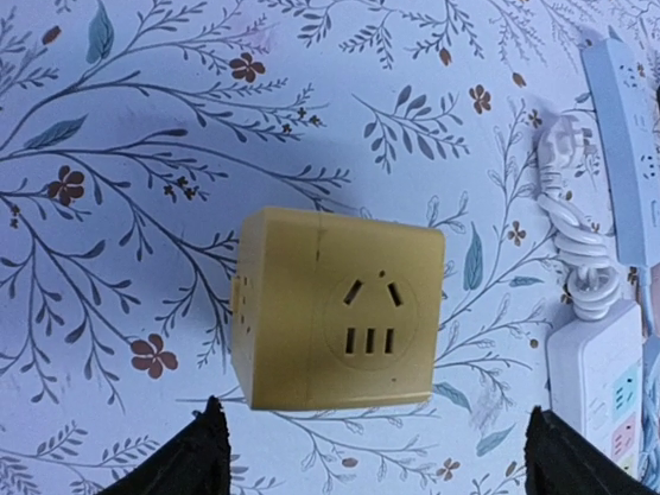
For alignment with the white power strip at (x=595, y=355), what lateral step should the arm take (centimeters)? right by 13.0 cm
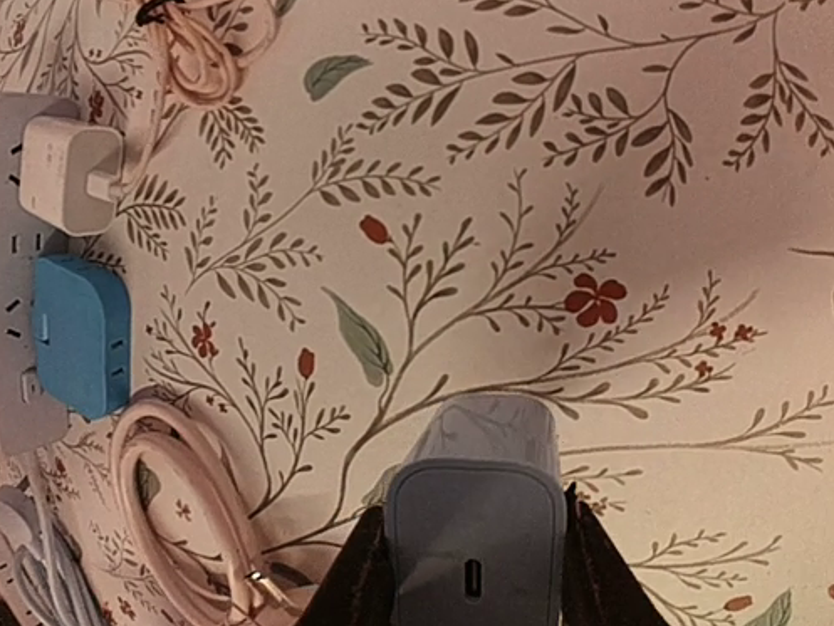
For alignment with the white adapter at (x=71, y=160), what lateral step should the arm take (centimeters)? left by 14.8 cm
